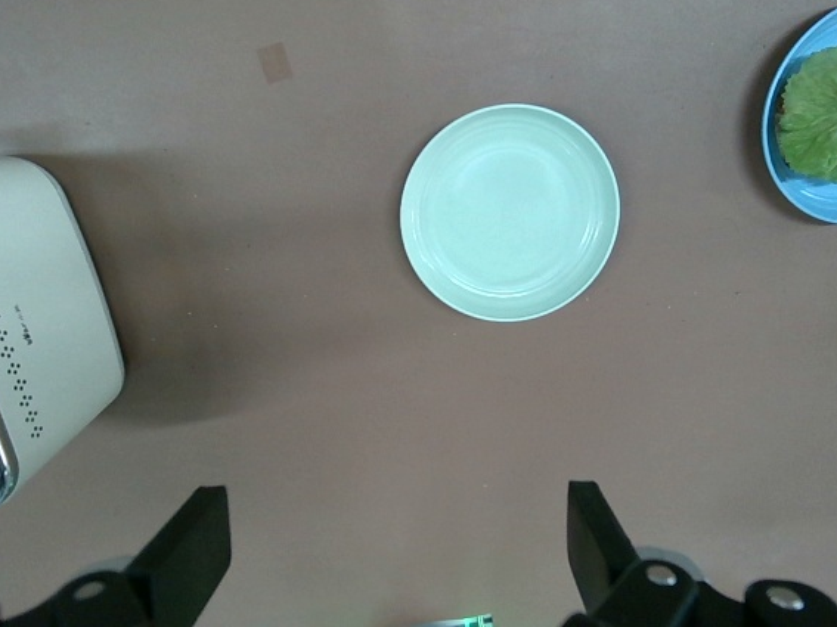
In this picture, how far from the camera is the toaster? (Unit: mm) Roughly is fine. Format: JSON
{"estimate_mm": 438}

For a 300 mm opening, is the mint-green plate narrow enough? Format: JSON
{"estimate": true}

What's the 3D distance the toaster at pixel (x=42, y=360) to the mint-green plate at pixel (x=511, y=202)? (Unit: mm) Roughly is fine. Format: JSON
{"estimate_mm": 407}

